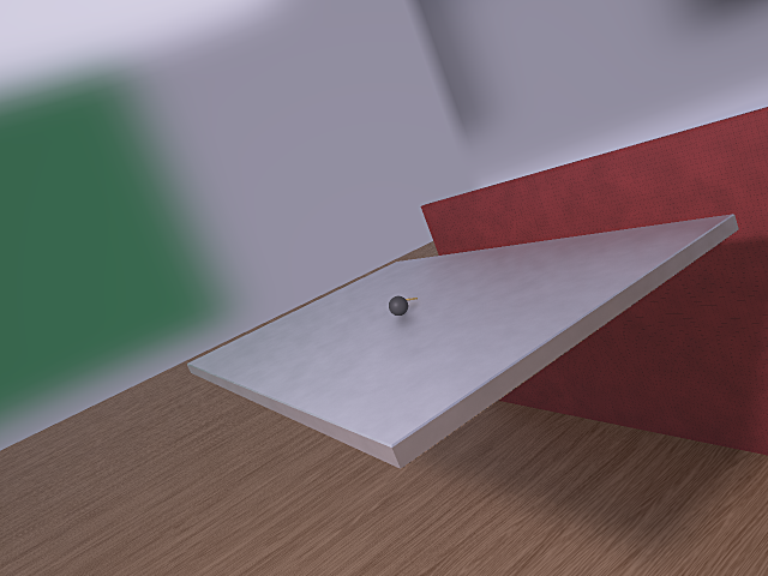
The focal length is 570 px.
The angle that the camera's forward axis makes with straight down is 80 deg.
